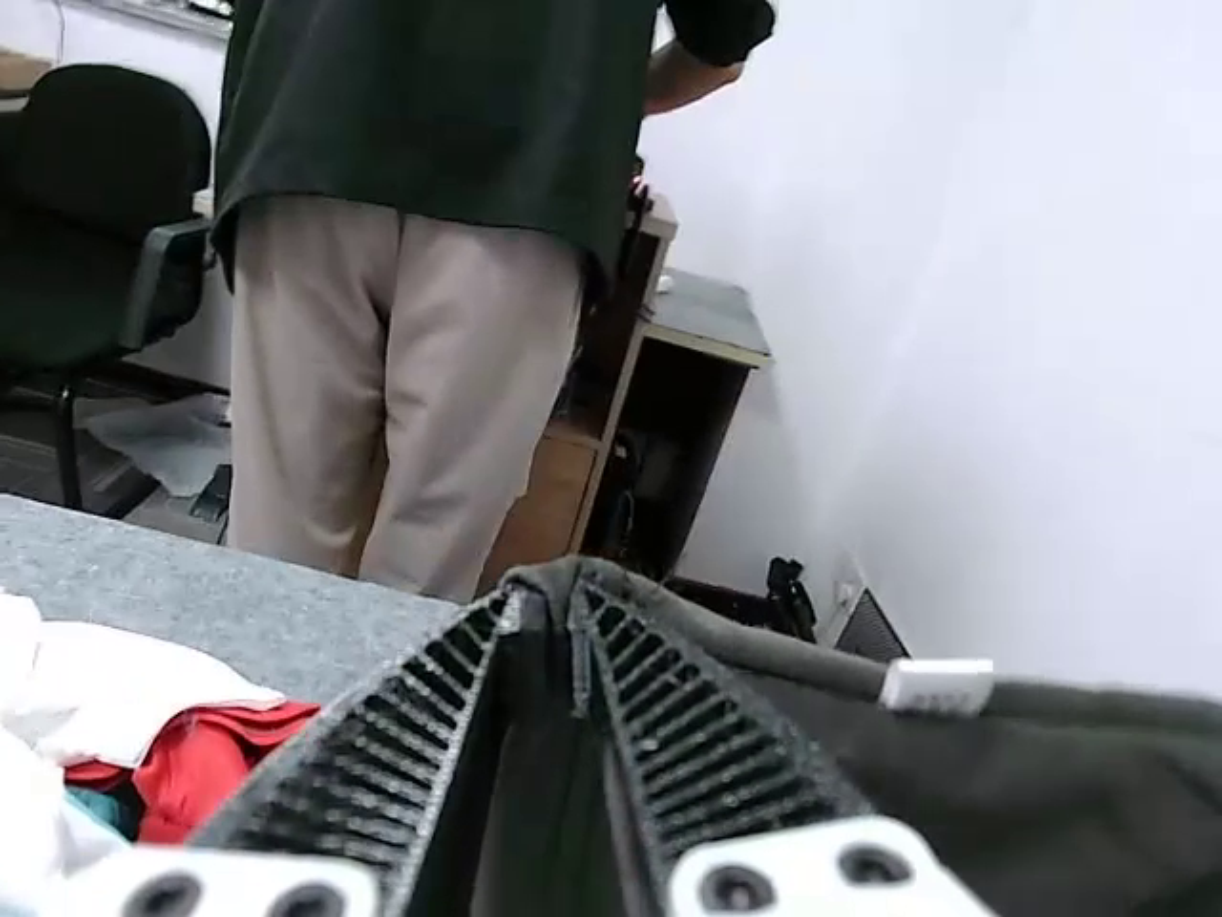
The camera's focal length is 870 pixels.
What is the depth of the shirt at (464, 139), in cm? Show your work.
Physical span: about 39.0 cm
Endpoints: (220, 135), (634, 142)
Span in the image = sqrt((634 - 220)^2 + (142 - 135)^2) = 414 px
Distance from the camera = focal length * physical span / span in the image = 870 * 39.0 / 414 = 82.0 cm
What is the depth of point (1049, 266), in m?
1.156
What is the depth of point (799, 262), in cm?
159.1
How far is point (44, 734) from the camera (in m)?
0.410
